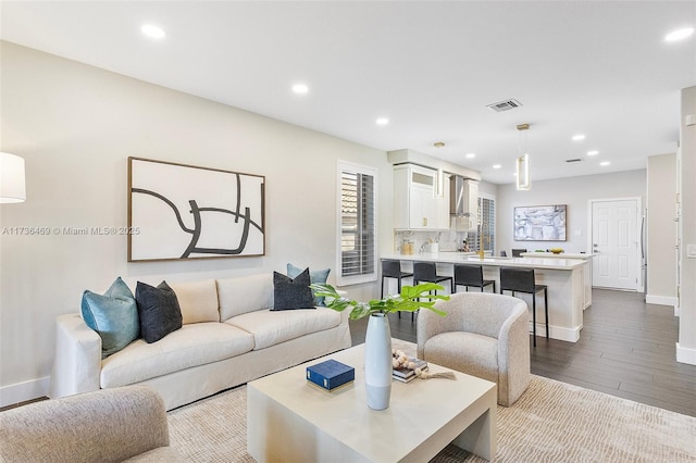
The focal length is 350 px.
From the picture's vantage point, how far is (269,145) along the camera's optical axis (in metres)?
4.27

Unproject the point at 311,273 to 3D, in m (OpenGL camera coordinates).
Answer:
(-0.42, -0.48, -4.04)

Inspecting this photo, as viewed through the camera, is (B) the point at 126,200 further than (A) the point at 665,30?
Yes

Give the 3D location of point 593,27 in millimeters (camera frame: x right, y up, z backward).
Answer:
(1687, 1403, -2404)

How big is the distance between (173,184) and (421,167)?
4213mm

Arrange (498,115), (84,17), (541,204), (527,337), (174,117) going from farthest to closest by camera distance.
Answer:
(541,204), (498,115), (174,117), (527,337), (84,17)

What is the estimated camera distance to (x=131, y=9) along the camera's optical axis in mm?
2229

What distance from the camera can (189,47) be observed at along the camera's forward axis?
2.69 metres

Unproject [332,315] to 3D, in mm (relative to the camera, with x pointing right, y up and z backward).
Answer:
(-163, -872, -3615)

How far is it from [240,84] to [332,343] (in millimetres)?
2750

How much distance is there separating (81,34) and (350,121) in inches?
107

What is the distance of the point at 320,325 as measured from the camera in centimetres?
351

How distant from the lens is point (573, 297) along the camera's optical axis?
163 inches

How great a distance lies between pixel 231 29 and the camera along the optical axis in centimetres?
246

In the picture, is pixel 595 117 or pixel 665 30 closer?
pixel 665 30

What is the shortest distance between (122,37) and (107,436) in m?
2.61

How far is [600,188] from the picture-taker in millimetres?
8180

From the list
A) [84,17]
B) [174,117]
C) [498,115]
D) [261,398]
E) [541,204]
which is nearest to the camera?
[261,398]

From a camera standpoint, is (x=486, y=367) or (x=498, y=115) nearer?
(x=486, y=367)

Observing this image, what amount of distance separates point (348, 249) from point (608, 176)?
22.3 feet

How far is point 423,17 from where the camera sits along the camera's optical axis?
2.32 metres

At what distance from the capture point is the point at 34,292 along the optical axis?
269 cm

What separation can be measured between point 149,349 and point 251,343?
77cm
